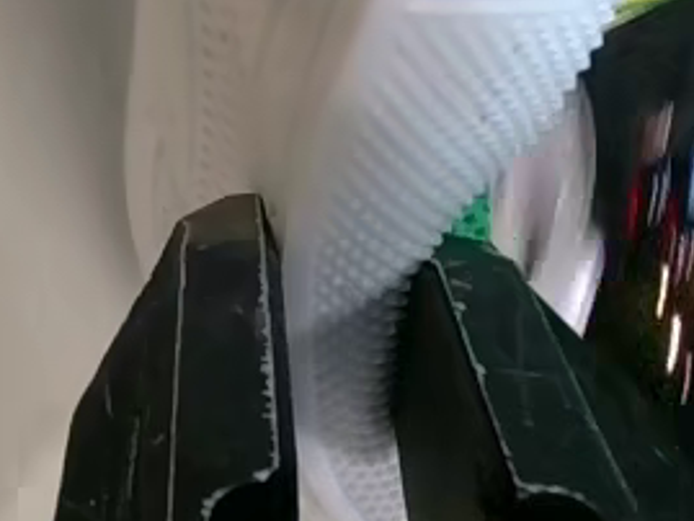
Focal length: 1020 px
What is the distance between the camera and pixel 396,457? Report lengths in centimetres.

9.4 centimetres.

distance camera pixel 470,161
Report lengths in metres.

0.075 metres.

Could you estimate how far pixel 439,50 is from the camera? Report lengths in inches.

2.7 inches.

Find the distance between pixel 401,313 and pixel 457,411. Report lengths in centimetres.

1.2 centimetres.

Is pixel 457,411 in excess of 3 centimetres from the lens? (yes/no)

Yes.

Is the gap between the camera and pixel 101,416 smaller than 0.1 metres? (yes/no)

Yes.

